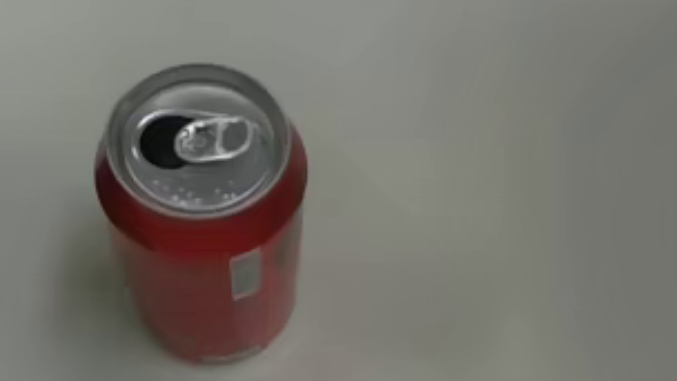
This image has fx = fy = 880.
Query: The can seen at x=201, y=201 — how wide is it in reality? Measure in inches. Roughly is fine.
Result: 2 in
